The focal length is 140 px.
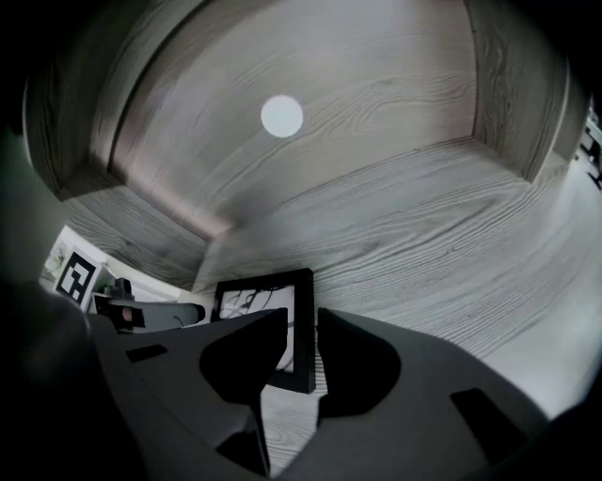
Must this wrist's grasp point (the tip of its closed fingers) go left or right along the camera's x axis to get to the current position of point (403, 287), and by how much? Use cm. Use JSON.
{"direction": "right", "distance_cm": 9.6}

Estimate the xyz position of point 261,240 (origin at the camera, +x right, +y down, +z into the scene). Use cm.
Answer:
(-6.4, 0.2, 22.1)

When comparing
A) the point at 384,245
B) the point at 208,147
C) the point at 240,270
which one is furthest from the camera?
the point at 240,270

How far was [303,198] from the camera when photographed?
0.723 feet

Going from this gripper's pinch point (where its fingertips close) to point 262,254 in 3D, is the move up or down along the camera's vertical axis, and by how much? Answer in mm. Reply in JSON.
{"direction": "up", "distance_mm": 32}

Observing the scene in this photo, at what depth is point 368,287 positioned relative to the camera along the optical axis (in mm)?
123

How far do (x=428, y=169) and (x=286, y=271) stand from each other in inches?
8.96

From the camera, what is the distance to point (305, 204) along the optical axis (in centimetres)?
21.2

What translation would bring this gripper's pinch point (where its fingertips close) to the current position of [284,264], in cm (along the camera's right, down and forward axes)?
(-1.6, -2.1, 7.3)

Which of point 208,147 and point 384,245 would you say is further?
point 208,147

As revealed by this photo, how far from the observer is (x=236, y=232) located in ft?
0.88

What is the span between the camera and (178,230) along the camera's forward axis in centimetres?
26.0

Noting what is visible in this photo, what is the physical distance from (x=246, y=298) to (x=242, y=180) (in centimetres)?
17.4

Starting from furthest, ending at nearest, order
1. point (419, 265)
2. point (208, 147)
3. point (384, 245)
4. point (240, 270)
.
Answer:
point (240, 270) → point (208, 147) → point (384, 245) → point (419, 265)

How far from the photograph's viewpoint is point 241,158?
17.4 centimetres

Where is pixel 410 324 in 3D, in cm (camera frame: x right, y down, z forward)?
(9.0, 7.1, 9.2)

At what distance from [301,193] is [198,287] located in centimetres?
28.1

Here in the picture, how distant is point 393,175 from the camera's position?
16.1cm

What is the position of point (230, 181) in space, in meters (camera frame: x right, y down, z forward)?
(-0.113, -0.092, 0.203)

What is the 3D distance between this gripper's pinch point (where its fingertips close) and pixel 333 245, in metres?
0.08

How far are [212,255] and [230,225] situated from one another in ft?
0.25

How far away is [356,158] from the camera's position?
0.586 feet

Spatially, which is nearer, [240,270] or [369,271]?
[369,271]

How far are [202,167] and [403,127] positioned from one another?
29.2 cm

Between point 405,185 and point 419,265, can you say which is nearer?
point 419,265

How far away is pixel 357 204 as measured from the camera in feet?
0.55

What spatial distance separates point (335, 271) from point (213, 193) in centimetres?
23.0
